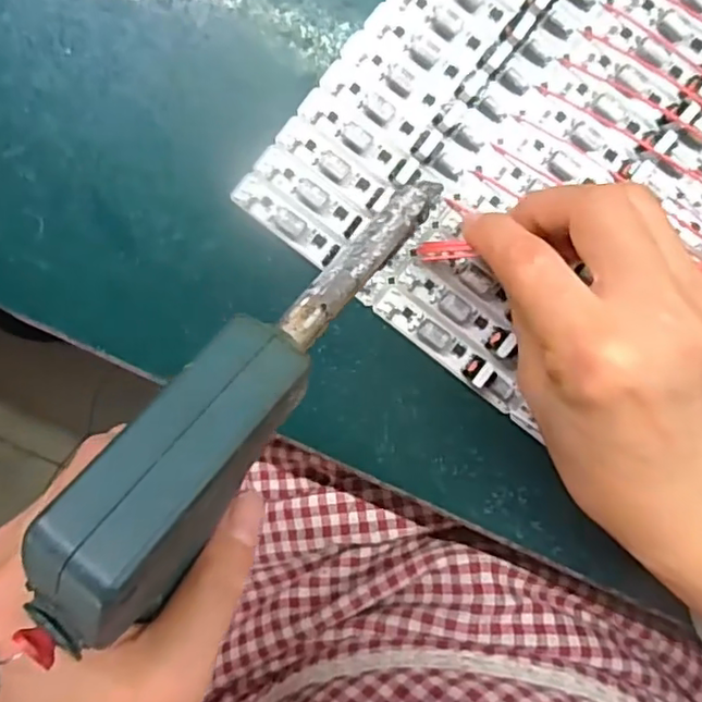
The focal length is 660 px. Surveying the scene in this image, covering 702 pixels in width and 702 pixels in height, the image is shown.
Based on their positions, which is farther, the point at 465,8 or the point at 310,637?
the point at 310,637

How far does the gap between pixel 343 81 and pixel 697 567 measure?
222 mm

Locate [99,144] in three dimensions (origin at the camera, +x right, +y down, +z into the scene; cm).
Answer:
(-10.6, -8.7, 26.6)

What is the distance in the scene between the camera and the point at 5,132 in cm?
26.2

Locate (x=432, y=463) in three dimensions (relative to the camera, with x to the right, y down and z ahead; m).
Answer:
(0.035, 0.047, 0.295)

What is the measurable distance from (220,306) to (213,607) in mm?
120

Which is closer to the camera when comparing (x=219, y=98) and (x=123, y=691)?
(x=123, y=691)

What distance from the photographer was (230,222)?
10.83 inches

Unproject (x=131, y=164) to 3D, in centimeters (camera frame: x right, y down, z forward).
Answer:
(-9.3, -7.9, 26.9)

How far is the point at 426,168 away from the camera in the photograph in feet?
0.89

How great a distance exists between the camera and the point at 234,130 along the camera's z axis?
268 millimetres

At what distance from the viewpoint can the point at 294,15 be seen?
10.28 inches

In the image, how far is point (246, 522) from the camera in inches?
8.88

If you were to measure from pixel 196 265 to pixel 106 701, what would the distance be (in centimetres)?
15.7

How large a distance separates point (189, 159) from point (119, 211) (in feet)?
0.12

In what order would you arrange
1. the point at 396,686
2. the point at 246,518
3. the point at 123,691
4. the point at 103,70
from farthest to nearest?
the point at 396,686
the point at 103,70
the point at 246,518
the point at 123,691

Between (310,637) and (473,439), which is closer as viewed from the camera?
(473,439)

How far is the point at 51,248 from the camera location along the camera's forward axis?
0.27 metres

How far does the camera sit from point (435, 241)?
27.9cm

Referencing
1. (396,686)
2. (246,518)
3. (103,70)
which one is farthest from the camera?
(396,686)

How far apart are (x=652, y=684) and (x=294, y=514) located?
0.639 ft

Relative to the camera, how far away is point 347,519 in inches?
14.21

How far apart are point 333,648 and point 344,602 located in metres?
0.02
